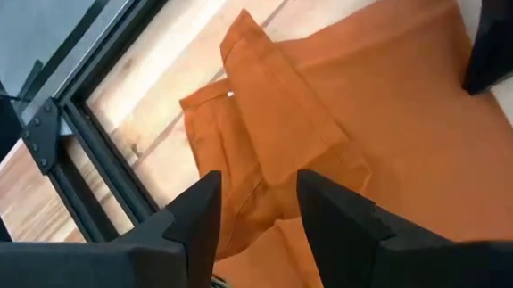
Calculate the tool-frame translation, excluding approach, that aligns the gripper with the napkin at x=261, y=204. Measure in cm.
right: 1.1, down: 7.5
